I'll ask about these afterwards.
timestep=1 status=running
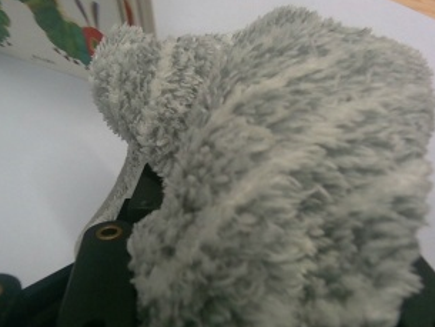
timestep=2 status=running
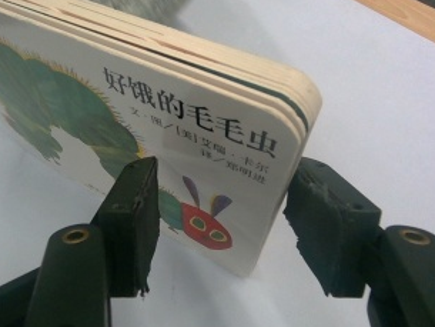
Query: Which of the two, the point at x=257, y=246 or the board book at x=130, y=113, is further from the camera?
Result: the point at x=257, y=246
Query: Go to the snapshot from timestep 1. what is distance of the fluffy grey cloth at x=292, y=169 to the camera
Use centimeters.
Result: 5.8 centimetres
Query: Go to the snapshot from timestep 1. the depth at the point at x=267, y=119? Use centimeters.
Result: 6.3 centimetres
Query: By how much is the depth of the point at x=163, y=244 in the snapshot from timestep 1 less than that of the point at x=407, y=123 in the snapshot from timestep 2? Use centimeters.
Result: 16.7 centimetres
